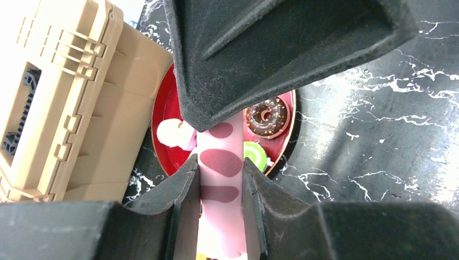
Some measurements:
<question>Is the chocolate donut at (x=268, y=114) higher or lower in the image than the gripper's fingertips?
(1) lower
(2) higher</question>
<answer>(2) higher</answer>
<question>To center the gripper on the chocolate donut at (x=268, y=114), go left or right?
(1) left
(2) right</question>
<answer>(2) right</answer>
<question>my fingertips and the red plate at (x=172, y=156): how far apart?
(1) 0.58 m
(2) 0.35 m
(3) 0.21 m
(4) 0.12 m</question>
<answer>(2) 0.35 m</answer>
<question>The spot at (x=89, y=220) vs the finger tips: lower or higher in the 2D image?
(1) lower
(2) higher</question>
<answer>(1) lower</answer>
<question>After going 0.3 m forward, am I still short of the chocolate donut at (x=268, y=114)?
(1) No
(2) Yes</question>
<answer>(1) No</answer>
